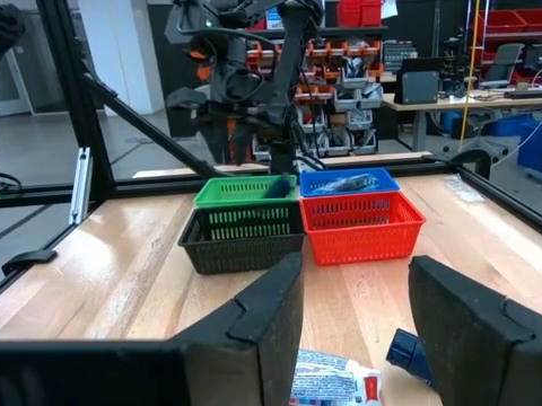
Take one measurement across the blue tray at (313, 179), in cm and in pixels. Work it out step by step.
Real span ≈ 14.6 cm
Edges: (301, 185), (391, 178)
Span in pixels = √((391 - 301)² + (185 - 178)²) = 90 px
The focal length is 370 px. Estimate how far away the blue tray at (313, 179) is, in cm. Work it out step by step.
Distance = focal length × real span / span in pixels = 370 × 14.6 / 90 = 60.0 cm
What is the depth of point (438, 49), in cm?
419.6
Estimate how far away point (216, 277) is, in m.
0.45
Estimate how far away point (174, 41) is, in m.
0.50
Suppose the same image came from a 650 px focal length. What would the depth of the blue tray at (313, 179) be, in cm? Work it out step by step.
Distance = focal length × real span / span in pixels = 650 × 14.6 / 90 = 105.4 cm
